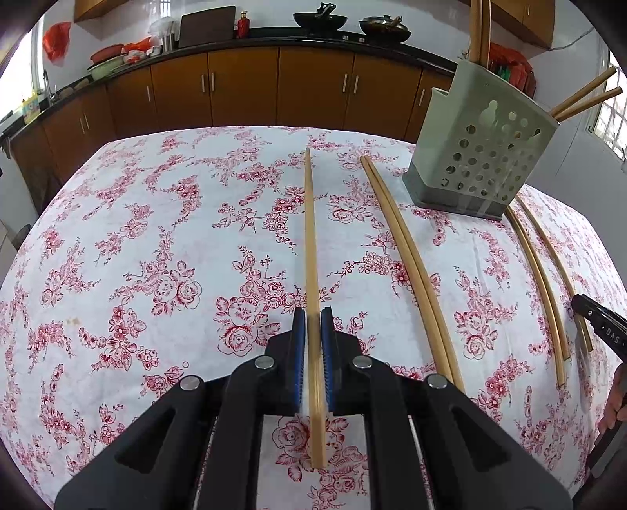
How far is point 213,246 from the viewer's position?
6.14 inches

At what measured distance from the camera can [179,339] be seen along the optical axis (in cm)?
11.2

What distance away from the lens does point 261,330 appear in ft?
0.404

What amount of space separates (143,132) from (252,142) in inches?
58.74

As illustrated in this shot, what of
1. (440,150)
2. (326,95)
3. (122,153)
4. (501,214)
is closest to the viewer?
(440,150)

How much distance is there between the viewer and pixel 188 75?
90.0cm

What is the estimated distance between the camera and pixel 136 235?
154mm

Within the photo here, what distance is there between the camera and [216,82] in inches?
38.00

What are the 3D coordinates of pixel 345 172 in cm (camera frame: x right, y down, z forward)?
(3.2, -8.2, 22.8)

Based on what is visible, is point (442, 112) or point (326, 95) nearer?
point (442, 112)

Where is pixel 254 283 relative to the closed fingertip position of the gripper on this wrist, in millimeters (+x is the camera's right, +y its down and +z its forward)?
(-34, -18, 11)

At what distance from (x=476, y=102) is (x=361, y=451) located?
0.232 m

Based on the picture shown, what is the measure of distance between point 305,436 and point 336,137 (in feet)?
0.973

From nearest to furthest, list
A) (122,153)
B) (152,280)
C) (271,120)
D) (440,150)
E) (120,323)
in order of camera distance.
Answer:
(120,323) < (152,280) < (440,150) < (122,153) < (271,120)

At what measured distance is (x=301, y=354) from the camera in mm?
85

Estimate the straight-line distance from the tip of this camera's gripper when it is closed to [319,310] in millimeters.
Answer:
6

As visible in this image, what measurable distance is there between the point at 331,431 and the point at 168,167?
273 millimetres

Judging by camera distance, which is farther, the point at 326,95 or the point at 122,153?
the point at 326,95

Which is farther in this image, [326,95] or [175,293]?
[326,95]

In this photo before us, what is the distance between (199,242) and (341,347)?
0.122 meters

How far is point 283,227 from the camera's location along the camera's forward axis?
0.172m

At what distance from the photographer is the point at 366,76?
0.975 metres

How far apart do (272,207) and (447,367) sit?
0.545ft

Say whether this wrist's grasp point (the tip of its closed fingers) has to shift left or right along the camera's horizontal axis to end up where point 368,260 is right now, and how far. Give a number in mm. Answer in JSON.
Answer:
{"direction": "right", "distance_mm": 38}

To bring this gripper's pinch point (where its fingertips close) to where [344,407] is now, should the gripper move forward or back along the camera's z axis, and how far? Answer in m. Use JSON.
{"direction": "back", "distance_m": 0.064}

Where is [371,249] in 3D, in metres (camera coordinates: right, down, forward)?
(0.041, -0.004, 0.168)

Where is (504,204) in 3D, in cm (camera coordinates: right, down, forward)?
(21.3, -5.6, 20.2)
